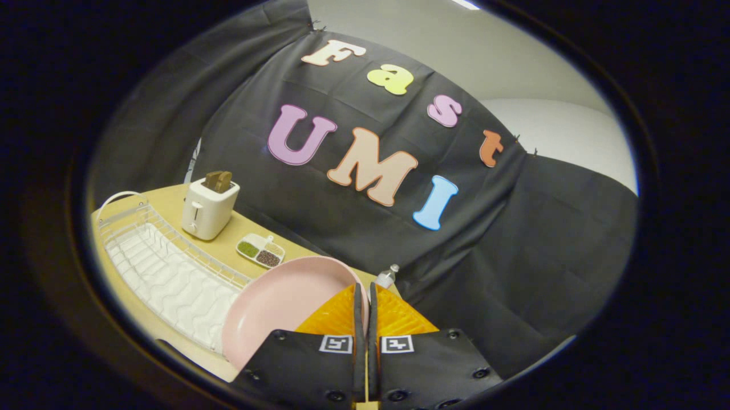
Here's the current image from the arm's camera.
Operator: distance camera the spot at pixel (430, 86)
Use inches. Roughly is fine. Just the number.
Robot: 30
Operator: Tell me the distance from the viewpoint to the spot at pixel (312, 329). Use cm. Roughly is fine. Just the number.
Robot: 8
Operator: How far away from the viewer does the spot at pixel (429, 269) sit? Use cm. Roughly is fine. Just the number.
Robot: 99
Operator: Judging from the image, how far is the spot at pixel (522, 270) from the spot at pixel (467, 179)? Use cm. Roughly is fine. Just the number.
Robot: 66
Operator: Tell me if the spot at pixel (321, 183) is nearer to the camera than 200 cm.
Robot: yes
